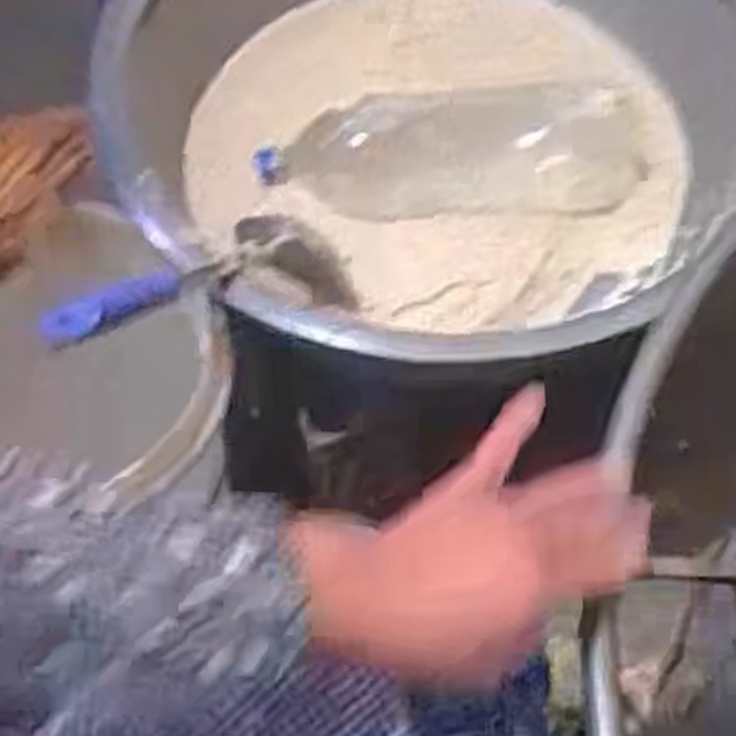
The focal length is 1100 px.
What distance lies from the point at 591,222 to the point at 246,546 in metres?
0.653

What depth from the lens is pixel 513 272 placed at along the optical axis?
949 mm

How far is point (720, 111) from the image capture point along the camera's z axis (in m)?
1.139

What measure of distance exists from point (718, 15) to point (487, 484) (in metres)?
0.749

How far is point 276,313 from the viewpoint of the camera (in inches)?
30.69

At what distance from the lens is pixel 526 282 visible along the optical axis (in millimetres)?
944

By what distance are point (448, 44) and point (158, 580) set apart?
2.578 ft

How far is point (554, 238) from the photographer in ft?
3.302

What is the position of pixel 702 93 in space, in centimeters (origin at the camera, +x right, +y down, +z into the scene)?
(33.3, -26.6, 113.7)

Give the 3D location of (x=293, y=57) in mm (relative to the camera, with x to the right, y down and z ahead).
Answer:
(-69, -295, 1155)

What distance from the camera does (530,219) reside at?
101.1 cm

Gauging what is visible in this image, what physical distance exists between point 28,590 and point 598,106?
2.426 ft

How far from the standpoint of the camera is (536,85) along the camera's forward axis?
1005 millimetres

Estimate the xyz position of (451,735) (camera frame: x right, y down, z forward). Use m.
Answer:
(0.045, 0.197, 0.568)

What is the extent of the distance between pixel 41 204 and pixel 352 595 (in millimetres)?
508

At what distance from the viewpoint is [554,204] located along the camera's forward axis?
1.008 meters

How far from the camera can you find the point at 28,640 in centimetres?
40.0
